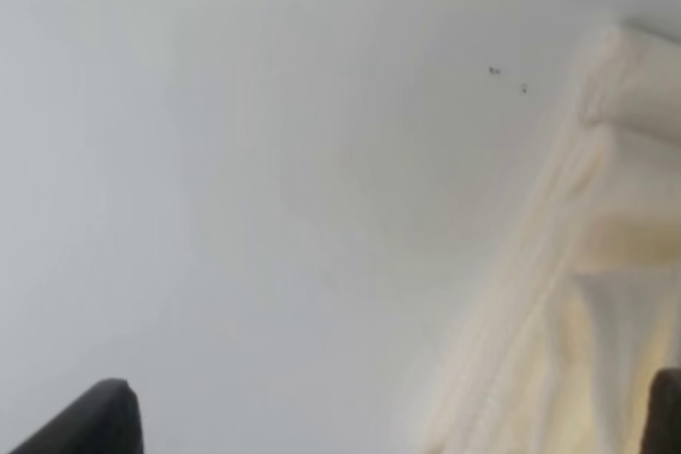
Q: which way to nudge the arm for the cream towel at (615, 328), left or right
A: Right.
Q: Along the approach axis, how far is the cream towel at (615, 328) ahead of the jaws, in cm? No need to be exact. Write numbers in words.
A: Seven centimetres.
